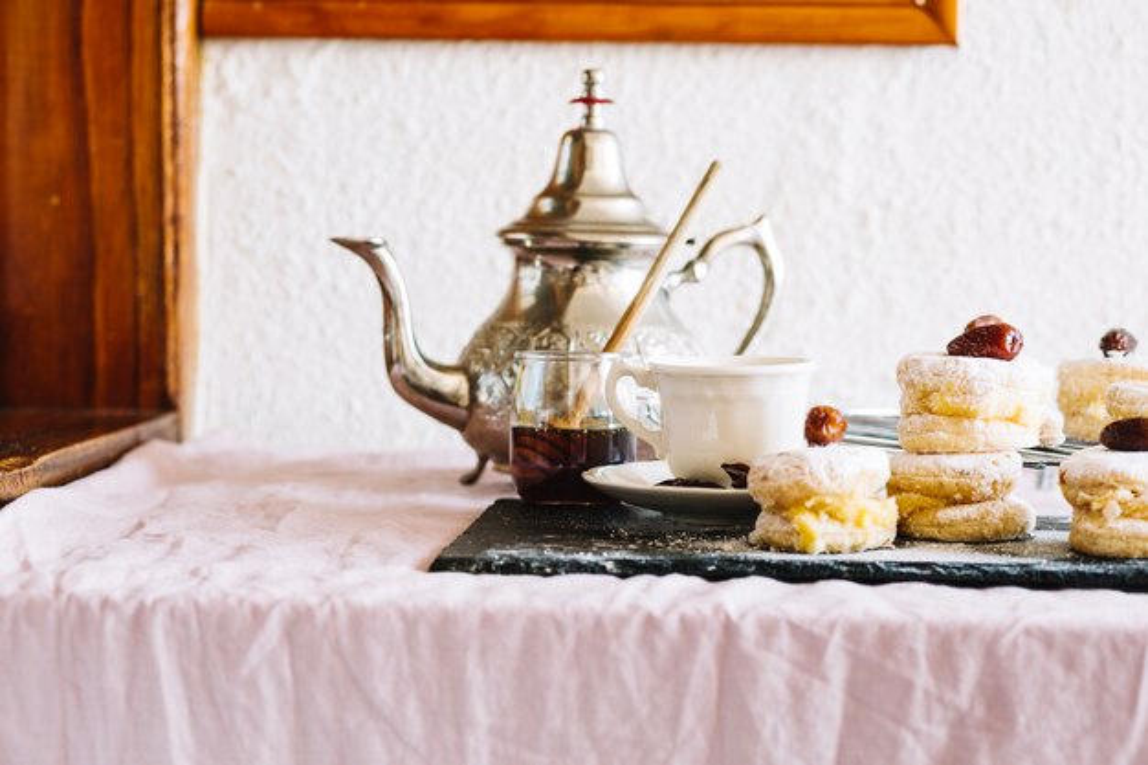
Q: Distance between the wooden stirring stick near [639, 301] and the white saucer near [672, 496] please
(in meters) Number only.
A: 0.16
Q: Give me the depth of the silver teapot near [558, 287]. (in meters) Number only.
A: 1.31
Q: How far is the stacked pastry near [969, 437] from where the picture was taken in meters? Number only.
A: 1.10
